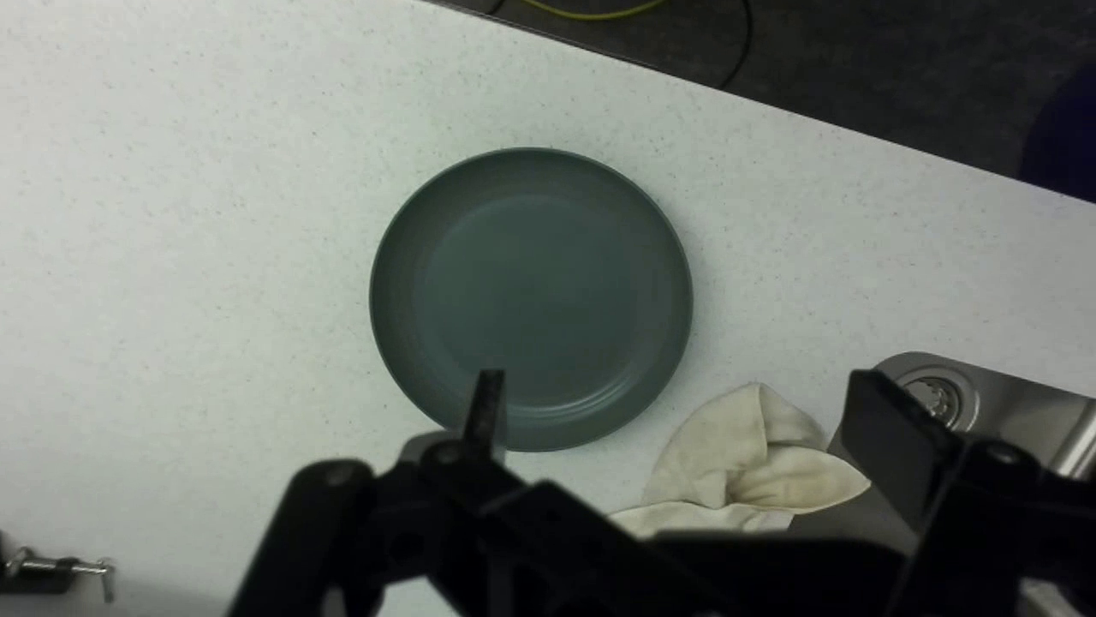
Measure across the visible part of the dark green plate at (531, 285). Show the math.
Actual span ≈ 25.1 cm
Edge pixels: (380, 244), (682, 350)
Apparent span = sqrt((682 - 380)^2 + (350 - 244)^2) = 320 px
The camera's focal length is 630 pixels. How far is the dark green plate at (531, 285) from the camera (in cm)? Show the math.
Distance = focal length * actual span / apparent span = 630 * 25.1 / 320 = 49.4 cm
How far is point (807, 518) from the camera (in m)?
0.595
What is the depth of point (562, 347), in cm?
52.9
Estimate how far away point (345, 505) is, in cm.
10.0
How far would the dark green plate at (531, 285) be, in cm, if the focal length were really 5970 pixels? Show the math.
Distance = focal length * actual span / apparent span = 5970 * 25.1 / 320 = 468.3 cm
